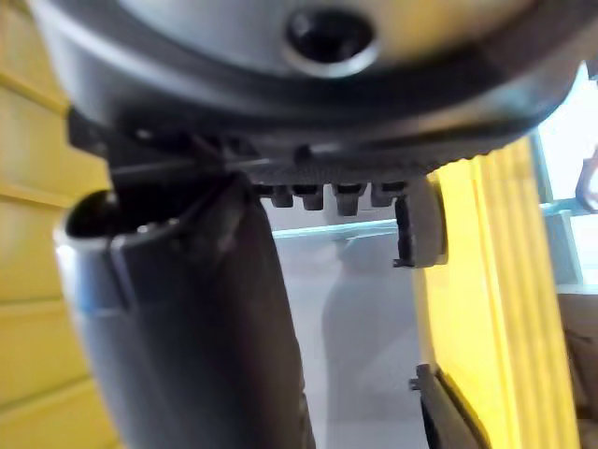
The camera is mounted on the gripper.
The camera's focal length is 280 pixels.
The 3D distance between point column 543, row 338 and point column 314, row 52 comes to 26.7 cm.
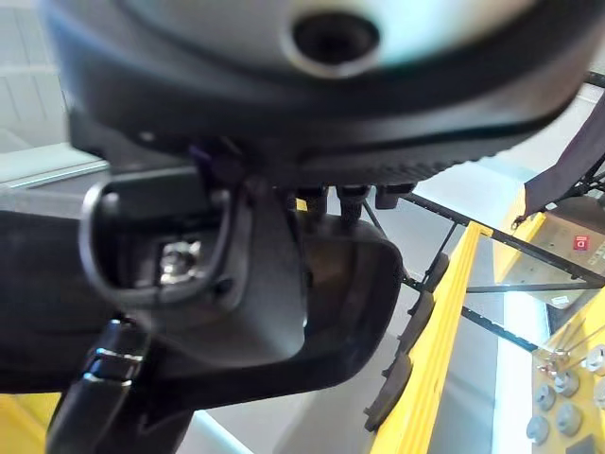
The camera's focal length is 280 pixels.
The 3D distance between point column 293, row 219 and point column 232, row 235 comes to 3.8 cm.
